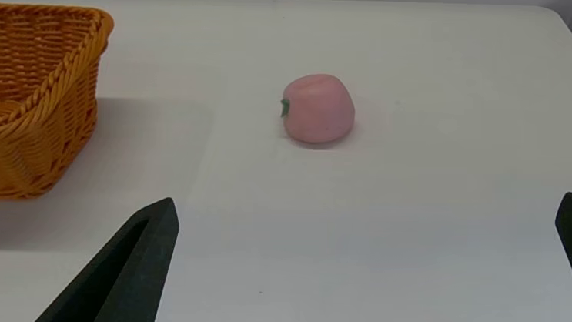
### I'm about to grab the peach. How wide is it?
0.061 meters

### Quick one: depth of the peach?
0.400 meters

